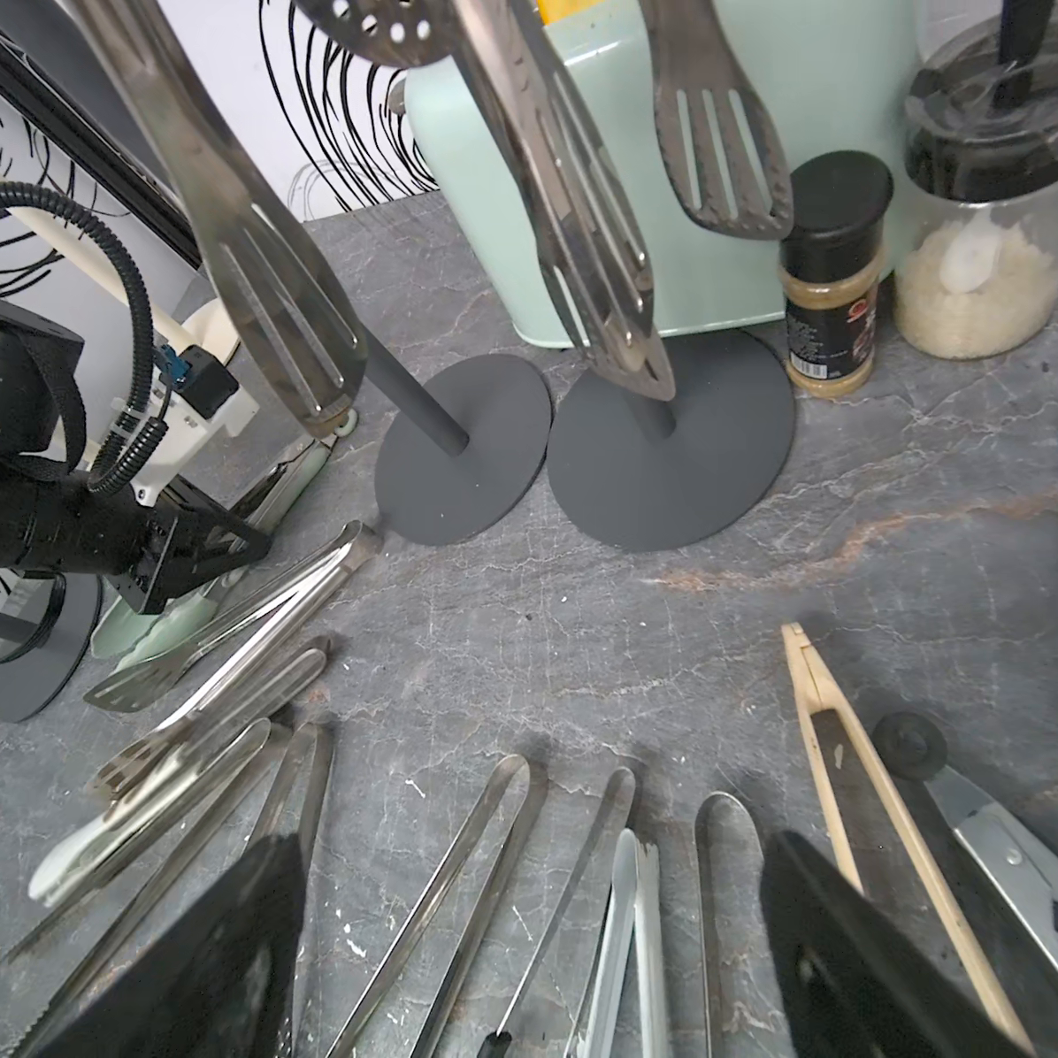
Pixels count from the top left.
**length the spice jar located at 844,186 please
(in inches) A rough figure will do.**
My estimate is 4 inches.

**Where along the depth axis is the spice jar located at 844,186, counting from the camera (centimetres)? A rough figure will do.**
I'd estimate 22 centimetres.

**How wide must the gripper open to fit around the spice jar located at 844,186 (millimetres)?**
It's about 39 millimetres across.

